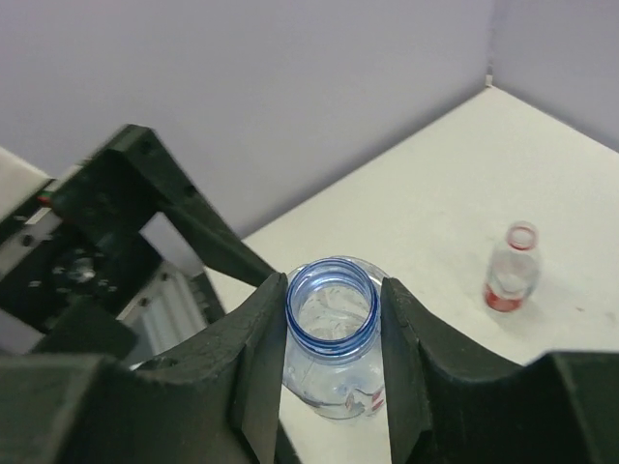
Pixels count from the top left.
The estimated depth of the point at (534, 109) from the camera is 0.794 m.
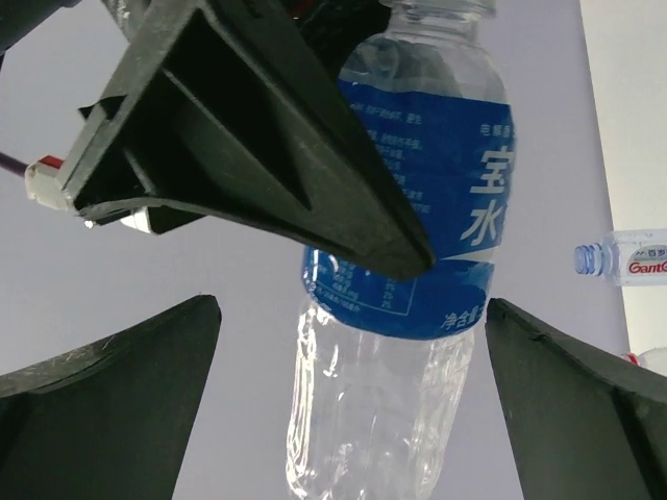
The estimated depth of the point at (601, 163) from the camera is 0.777 m.
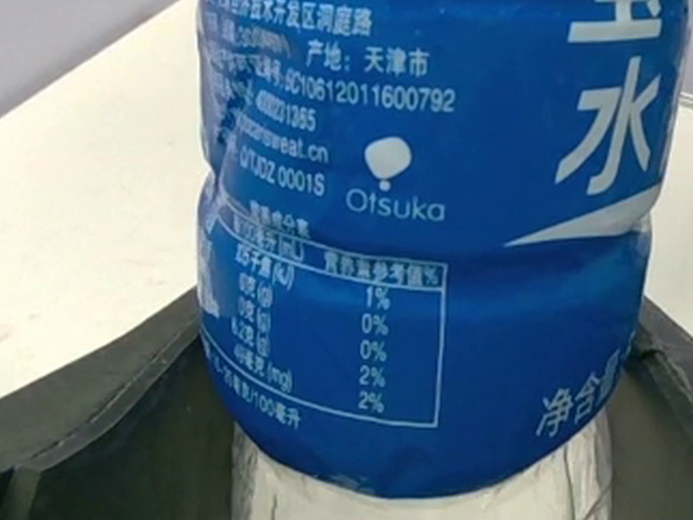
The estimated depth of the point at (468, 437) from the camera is 0.093 m.
